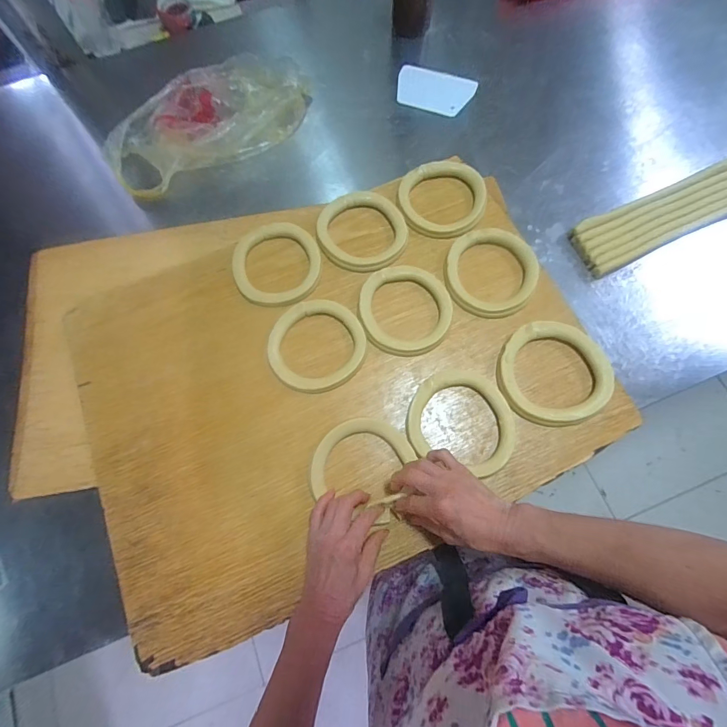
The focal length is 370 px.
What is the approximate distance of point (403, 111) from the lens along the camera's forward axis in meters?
0.720

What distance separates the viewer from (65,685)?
3.877ft

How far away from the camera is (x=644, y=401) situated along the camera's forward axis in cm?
53.0

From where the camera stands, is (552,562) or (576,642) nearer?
(576,642)

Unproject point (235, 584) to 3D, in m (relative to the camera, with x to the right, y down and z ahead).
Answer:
(-0.161, 0.279, 0.464)

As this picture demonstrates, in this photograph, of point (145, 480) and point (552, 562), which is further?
point (145, 480)

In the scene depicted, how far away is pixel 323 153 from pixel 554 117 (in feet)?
1.453

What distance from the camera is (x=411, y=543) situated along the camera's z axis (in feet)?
1.550

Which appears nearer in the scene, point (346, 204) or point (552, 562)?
point (552, 562)

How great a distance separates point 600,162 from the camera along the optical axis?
669mm

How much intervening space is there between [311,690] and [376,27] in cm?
117.7

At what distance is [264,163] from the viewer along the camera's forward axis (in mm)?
683

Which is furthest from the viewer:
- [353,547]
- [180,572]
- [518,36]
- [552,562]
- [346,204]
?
[518,36]

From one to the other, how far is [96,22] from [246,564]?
57.14 inches

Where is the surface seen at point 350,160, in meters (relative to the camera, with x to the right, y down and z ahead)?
(-0.025, -0.386, 0.700)

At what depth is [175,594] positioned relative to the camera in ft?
1.507

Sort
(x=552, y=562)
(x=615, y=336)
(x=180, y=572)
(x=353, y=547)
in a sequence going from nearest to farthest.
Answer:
(x=552, y=562) → (x=353, y=547) → (x=180, y=572) → (x=615, y=336)

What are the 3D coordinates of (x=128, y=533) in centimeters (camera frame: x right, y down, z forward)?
(-30.9, 22.4, 48.3)

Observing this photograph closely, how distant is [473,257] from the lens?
0.592 m

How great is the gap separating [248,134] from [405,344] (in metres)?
0.489

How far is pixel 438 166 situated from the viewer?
0.634 meters

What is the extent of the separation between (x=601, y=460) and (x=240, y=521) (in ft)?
4.185

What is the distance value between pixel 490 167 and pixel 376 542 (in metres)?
0.655
